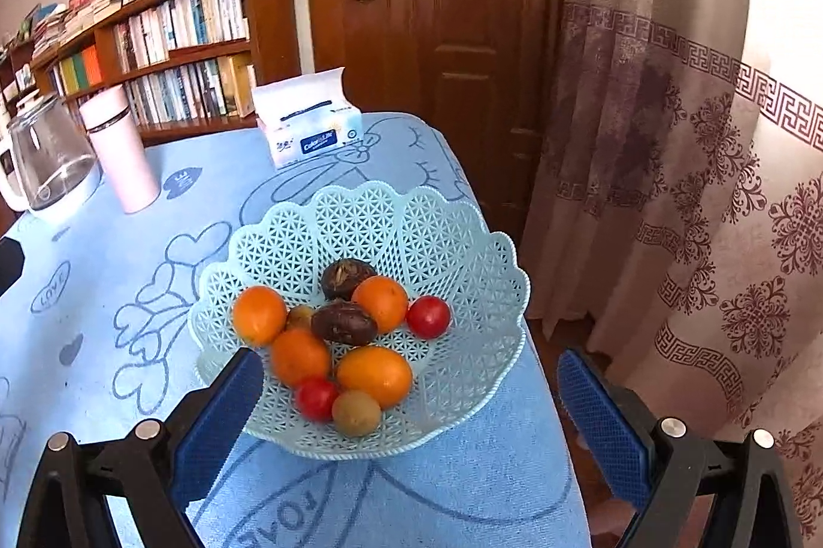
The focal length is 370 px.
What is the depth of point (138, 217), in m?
0.374
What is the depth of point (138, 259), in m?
0.316
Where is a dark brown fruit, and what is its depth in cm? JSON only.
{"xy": [342, 276], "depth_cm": 26.0}
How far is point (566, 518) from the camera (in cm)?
14.8
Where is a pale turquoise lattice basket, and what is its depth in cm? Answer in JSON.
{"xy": [432, 243], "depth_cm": 28.6}
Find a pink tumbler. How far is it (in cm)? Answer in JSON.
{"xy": [106, 114], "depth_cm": 30.0}
